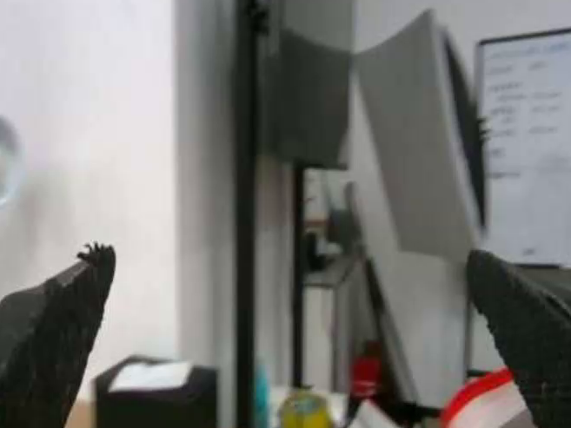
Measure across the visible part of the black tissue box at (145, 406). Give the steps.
Physical size ≈ 21.7 cm
Edges: (95, 398), (216, 419)
Size in the image = √((216 − 95)² + (419 − 398)²) = 123 px
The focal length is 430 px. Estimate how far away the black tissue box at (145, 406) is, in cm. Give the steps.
Depth = focal length × physical size ÷ size in the image = 430 × 21.7 ÷ 123 = 75.9 cm
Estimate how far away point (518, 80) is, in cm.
247.5
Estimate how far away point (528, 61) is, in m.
2.448
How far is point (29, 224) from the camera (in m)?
0.935
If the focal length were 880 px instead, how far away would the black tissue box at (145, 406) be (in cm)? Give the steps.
Depth = focal length × physical size ÷ size in the image = 880 × 21.7 ÷ 123 = 155.3 cm
